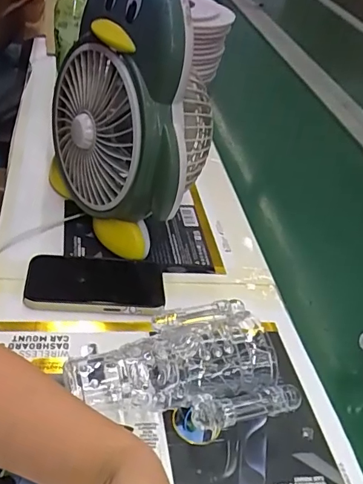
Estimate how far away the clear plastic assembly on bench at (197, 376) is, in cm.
42.3
